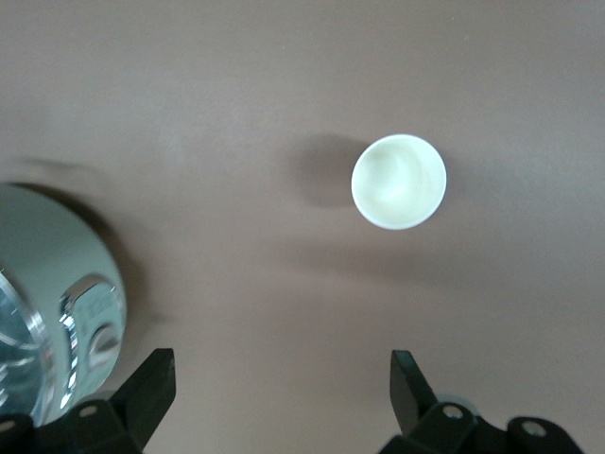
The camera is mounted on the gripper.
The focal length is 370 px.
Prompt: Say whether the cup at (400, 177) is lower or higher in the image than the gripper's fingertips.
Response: higher

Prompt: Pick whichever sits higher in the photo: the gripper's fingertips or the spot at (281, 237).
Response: the spot at (281, 237)

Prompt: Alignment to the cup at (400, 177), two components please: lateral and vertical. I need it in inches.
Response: 3.7 inches to the right and 3.8 inches up

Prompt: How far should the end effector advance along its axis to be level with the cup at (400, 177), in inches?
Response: 6.7 inches

